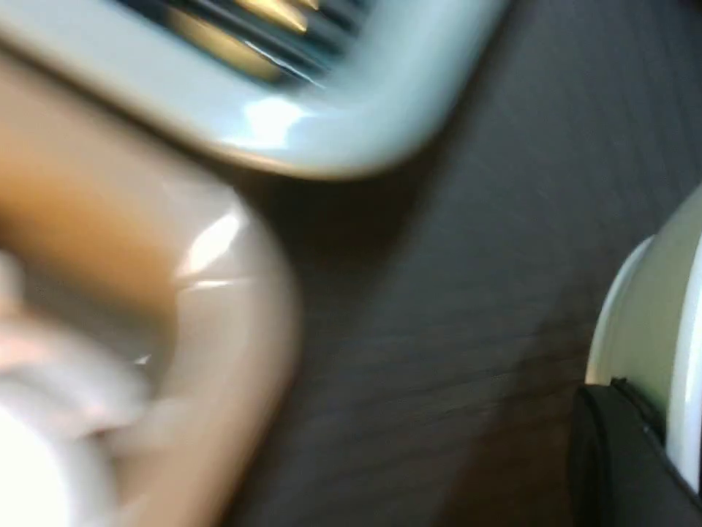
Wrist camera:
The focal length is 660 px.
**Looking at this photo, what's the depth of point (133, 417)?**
19.4 centimeters

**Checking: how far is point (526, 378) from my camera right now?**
22.6 centimeters

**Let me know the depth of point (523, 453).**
22.3 centimeters

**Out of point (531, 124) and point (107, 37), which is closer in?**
point (107, 37)

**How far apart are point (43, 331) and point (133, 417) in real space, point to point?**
3.5 centimeters

